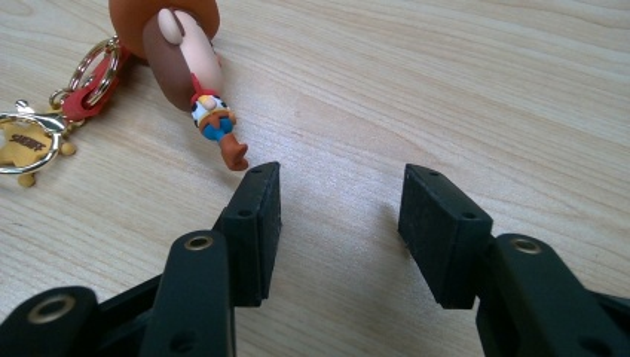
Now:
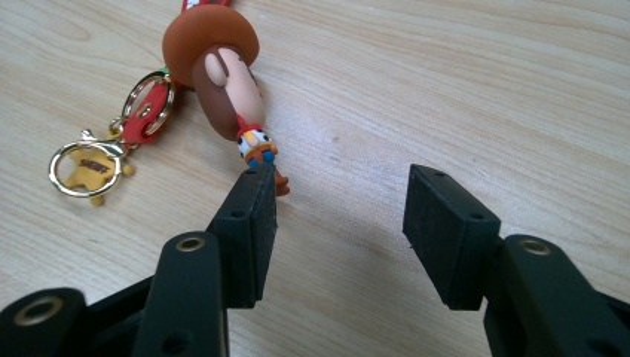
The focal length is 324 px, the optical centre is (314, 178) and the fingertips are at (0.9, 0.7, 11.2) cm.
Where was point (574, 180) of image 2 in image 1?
[545, 152]
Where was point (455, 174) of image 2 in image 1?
[426, 147]
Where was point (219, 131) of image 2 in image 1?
[171, 100]
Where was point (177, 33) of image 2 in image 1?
out of view
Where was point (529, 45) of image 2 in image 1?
[494, 24]
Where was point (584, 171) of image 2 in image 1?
[555, 143]
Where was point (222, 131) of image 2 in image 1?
[176, 99]
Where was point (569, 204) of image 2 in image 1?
[542, 175]
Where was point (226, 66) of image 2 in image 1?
[182, 24]
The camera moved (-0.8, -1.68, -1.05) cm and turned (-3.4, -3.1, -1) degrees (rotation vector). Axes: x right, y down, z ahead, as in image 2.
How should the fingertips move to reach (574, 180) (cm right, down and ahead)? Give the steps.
In image 1: (545, 152)
Lens distortion: small
Without the rotation = (545, 152) rotated by (3.4, 3.1, 1) degrees = (575, 135)
Shift in y = 135 − 180 = -45 px
Pixels from centre = 135 − 178 = -43 px
Depth = (focal length × move down − pixels from centre × move ahead) / shift = (324 × (-1.68) − (-43) × (-1.05)) / (-45) = (-544.32 − 45.15) / (-45) = -589.47 / (-45) = 13.1 cm
Right of the camera = (x − centre x) × depth / focal length = (574 − 314) × 13.1 / 324 = 10.5 cm
Down from the camera = (y − centre y) × depth / focal length = (180 − 178) × 13.1 / 324 = 0.1 cm
Offset = (right, down, depth) − fingertips = (10.5, 0.1, 13.1) − (0.9, 0.7, 11.2) = (9.6, -0.6, 1.9) cm
Between the fingers? no
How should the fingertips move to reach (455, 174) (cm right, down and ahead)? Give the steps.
In image 1: (426, 147)
Lens distortion: small
Without the rotation = (426, 147) rotated by (3.4, 3.1, 1) degrees = (448, 129)
Shift in y = 129 − 174 = -45 px
Pixels from centre = 129 − 178 = -49 px
Depth = (focal length × move down − pixels from centre × move ahead) / shift = (324 × (-1.68) − (-49) × (-1.05)) / (-45) = (-544.32 − 51.45) / (-45) = -595.77 / (-45) = 13.2 cm
Right of the camera = (x − centre x) × depth / focal length = (455 − 314) × 13.2 / 324 = 5.7 cm
Down from the camera = (y − centre y) × depth / focal length = (174 − 178) × 13.2 / 324 = -0.2 cm
Offset = (right, down, depth) − fingertips = (5.7, -0.2, 13.2) − (0.9, 0.7, 11.2) = (4.8, -0.9, 2.0) cm
Between the fingers? no
